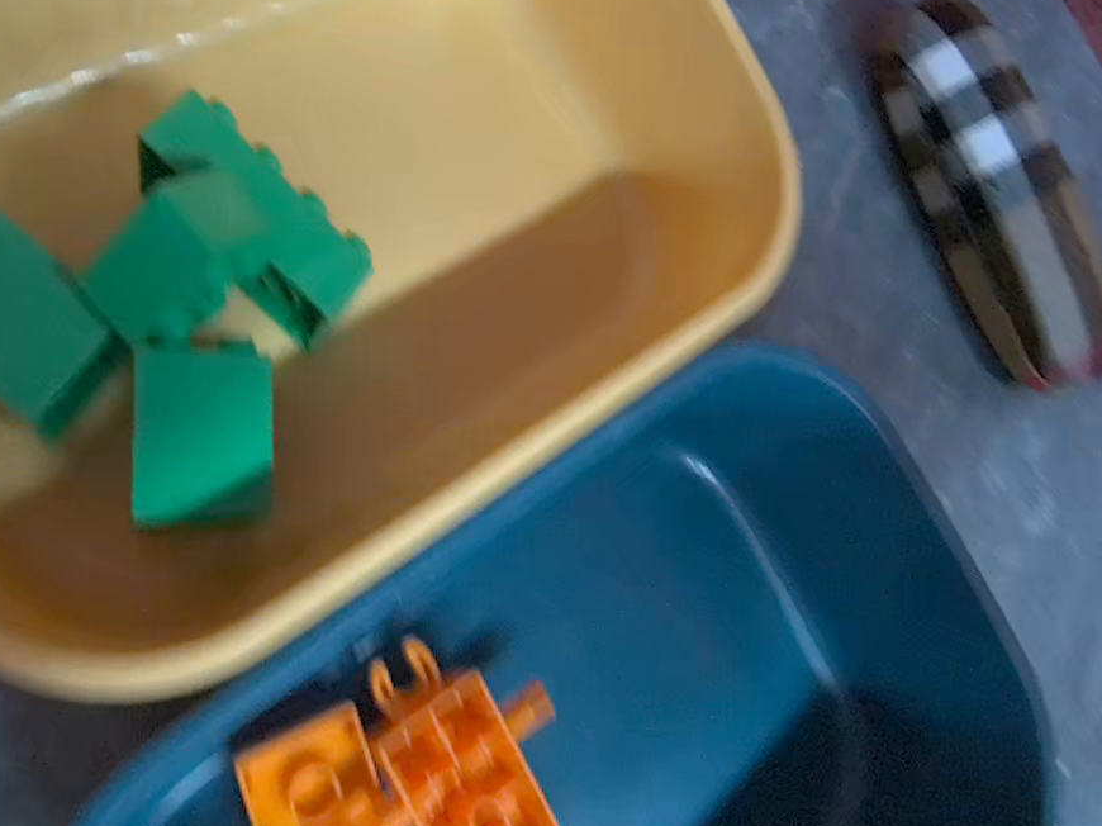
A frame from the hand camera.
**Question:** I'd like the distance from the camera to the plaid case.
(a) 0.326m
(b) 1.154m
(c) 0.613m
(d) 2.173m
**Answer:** (a)

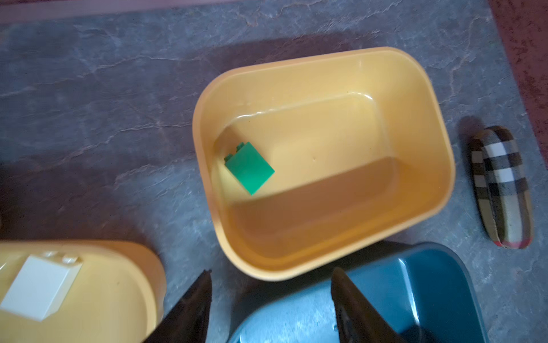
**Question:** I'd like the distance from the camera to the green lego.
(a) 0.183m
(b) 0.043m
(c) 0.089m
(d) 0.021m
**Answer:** (a)

